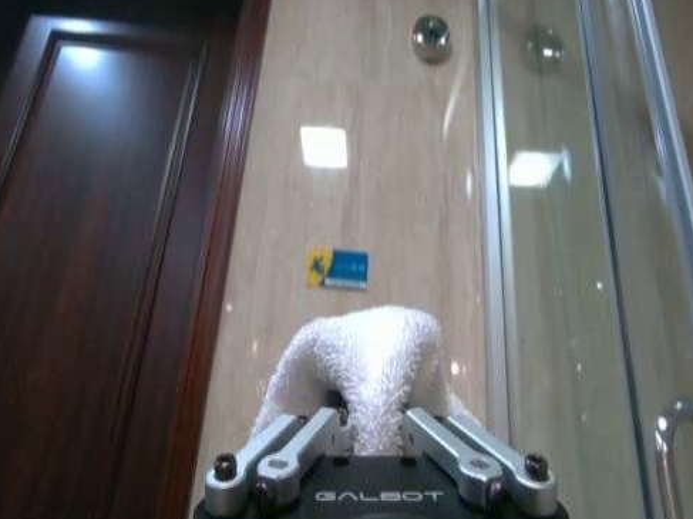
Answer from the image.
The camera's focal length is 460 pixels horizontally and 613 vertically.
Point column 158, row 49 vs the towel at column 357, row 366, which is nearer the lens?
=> The towel at column 357, row 366
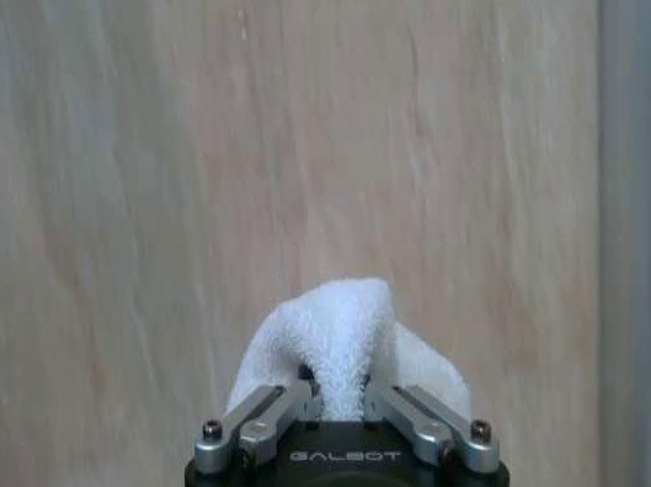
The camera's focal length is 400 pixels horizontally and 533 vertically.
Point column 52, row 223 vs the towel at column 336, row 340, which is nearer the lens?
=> The towel at column 336, row 340
